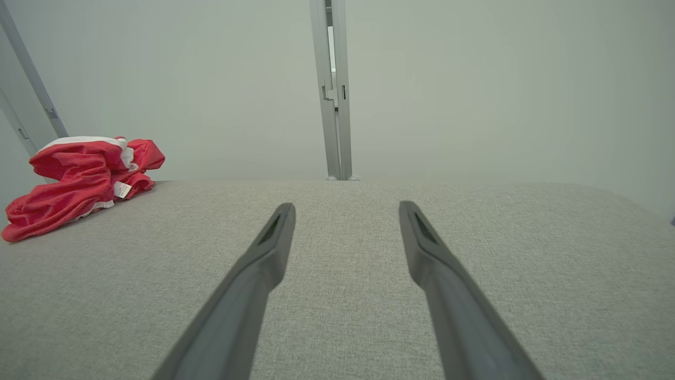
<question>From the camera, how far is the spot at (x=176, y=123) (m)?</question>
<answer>0.818</answer>
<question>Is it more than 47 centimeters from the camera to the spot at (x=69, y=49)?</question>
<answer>Yes.</answer>
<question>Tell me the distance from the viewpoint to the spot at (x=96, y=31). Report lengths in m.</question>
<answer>0.725</answer>
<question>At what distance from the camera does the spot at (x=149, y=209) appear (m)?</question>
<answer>0.420</answer>
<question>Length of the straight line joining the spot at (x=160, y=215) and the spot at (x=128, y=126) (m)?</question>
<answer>0.672</answer>
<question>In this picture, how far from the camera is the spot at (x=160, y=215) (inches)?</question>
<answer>15.7</answer>
